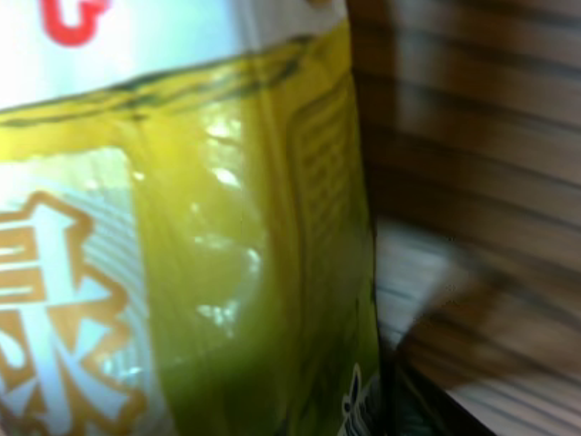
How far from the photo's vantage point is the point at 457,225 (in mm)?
77

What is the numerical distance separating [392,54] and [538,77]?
0.065 feet

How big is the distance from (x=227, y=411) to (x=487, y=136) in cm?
5.3

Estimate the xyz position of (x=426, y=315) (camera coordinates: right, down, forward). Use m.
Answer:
(0.025, 0.018, 0.087)

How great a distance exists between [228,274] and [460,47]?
0.044 metres

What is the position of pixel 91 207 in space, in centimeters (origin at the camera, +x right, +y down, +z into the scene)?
(-2.5, -0.1, 5.8)

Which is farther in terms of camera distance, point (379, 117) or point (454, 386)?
point (454, 386)

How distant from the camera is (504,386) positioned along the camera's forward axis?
0.090 m

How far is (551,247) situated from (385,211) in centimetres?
2.7

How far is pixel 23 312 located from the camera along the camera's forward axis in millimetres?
57

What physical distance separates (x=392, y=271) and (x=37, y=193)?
0.192 ft

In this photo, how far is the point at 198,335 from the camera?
6.0cm

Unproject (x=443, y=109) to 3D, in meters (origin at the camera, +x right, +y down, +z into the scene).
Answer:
(0.023, -0.016, 0.068)

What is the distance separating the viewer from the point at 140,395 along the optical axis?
0.057 meters

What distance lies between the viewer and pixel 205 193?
0.060m

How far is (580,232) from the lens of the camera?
0.071 m

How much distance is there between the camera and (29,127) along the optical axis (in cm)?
5.7

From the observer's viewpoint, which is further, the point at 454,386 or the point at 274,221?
the point at 454,386

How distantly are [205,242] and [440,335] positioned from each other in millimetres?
52

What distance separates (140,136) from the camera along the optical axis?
0.059 meters

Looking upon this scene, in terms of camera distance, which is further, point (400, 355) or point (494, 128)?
point (400, 355)
